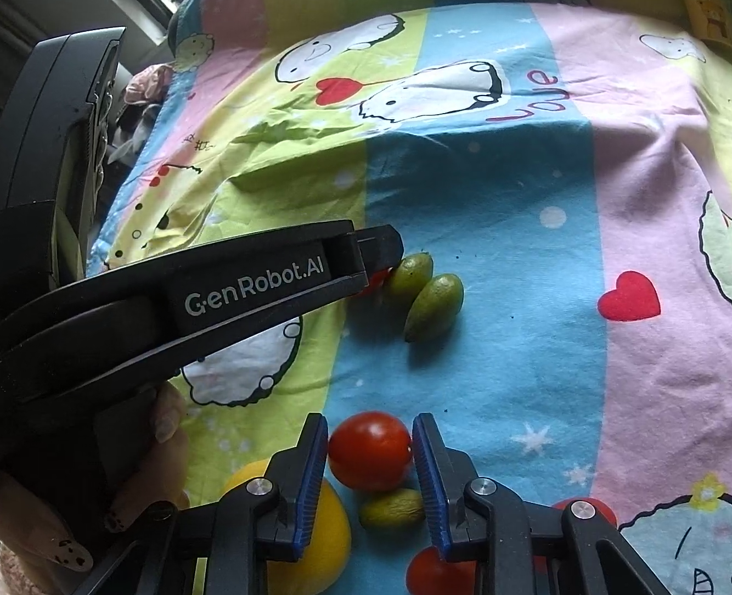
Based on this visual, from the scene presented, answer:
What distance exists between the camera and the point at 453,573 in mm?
75

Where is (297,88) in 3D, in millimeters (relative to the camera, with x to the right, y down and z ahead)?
(-60, -187, 255)

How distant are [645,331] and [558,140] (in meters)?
0.094

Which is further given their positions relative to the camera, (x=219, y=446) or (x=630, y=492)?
(x=219, y=446)

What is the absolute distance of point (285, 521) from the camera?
63 millimetres

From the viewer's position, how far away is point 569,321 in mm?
114

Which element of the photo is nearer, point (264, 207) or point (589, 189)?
point (589, 189)

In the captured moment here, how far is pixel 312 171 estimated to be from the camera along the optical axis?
0.182 m

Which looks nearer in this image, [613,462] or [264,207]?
[613,462]

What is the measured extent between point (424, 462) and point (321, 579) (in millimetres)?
53

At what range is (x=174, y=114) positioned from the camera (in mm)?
392

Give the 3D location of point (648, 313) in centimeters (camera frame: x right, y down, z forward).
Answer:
(10.5, 0.2, 9.3)

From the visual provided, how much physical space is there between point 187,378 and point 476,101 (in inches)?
9.17

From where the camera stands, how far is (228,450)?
0.496 ft

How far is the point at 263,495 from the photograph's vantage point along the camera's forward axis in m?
0.067

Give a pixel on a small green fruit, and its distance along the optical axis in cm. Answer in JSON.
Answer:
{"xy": [391, 509], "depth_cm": 10.0}

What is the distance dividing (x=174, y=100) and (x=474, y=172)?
491mm

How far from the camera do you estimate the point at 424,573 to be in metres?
0.080
